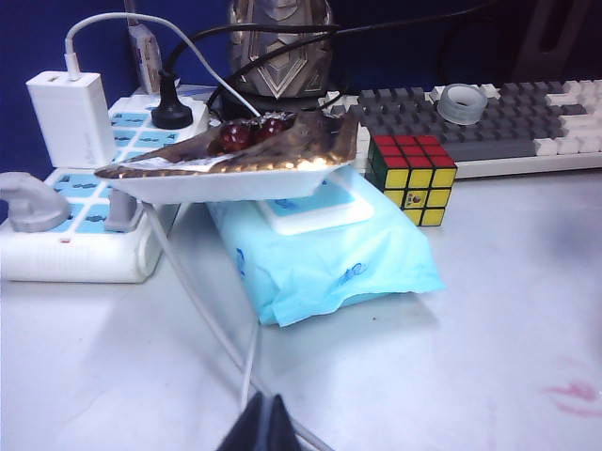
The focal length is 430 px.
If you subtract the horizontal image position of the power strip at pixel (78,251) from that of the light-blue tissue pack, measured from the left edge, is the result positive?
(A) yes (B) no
(A)
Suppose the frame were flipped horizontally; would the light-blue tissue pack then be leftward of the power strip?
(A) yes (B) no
(A)
